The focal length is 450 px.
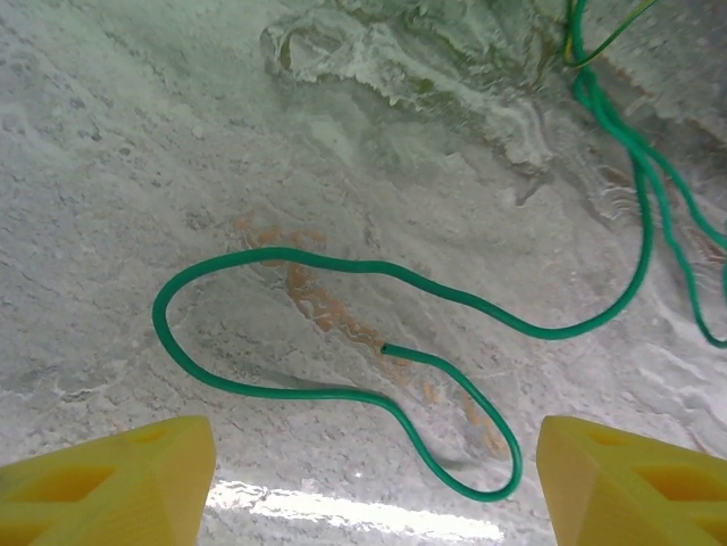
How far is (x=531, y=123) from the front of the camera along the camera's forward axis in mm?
157

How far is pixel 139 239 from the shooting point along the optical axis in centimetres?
12.8

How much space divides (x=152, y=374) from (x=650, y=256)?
17.9cm

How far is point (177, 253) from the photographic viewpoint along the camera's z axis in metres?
0.130

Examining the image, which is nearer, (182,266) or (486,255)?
(182,266)

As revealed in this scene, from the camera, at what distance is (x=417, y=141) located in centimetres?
14.7

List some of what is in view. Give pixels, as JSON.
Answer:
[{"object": "thin green-teal flexible wire", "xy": [342, 264]}]

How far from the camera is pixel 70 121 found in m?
0.123

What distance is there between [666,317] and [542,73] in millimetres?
104

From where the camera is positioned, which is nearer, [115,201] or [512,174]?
[115,201]

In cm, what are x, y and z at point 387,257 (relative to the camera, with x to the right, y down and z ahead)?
(0.6, -0.5, 14.5)

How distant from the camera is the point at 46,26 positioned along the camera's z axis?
12.2 cm

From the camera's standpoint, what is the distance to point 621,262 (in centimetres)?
16.6

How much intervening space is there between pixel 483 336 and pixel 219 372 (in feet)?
0.284

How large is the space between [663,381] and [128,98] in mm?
210

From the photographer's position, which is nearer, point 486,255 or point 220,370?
point 220,370

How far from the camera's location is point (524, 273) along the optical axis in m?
0.156

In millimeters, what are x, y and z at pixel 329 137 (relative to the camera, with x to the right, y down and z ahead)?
(-12, -43, 140)
